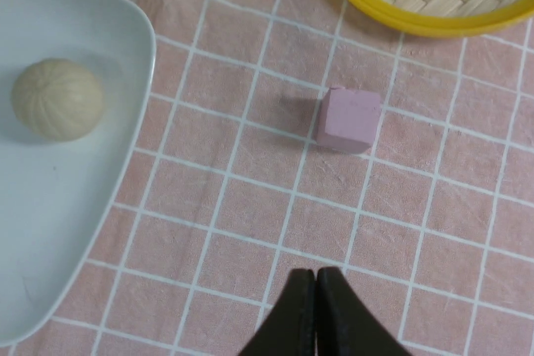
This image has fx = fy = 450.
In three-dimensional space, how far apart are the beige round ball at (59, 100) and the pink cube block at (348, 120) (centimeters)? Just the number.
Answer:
17.5
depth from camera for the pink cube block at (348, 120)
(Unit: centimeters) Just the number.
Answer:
29.1
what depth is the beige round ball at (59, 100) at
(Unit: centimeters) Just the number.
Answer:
26.2
